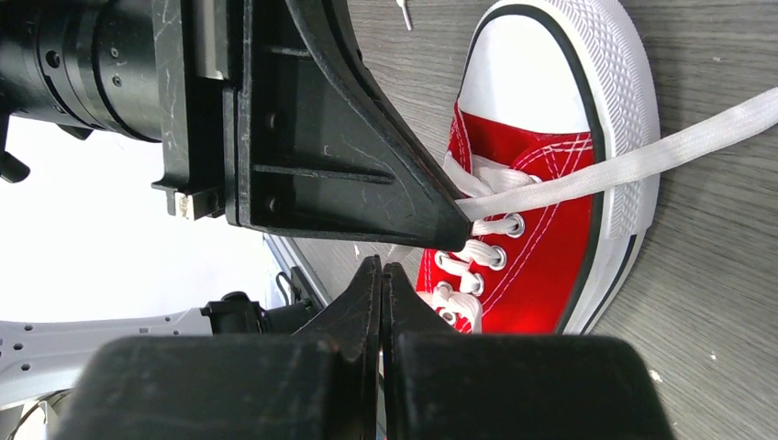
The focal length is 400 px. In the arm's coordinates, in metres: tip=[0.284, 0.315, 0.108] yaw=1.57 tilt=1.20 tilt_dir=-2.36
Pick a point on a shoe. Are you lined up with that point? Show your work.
Shoe: pixel (555, 162)
Spot straight below the gripper: (550, 241)
Offset right in the image: about 0.033 m
Offset up in the image: about 0.039 m
Image right, in the arm's axes = (cos(yaw), sin(yaw)) = (cos(1.57), sin(1.57)) = (0.001, 1.000)
Image up, in the arm's axes = (-sin(yaw), cos(yaw)) = (-1.000, 0.001)
Move = offset right * image right + offset up * image up = 0.033 * (0.001, 1.000) + 0.039 * (-1.000, 0.001) = (-0.039, 0.033) m
New position = tip + move = (0.284, 0.315) + (-0.039, 0.033) = (0.245, 0.348) m
Length of the move = sqrt((-0.039)^2 + 0.033^2) = 0.051 m
Lined up (within 0.02 m)? 0.051 >= 0.02, so no
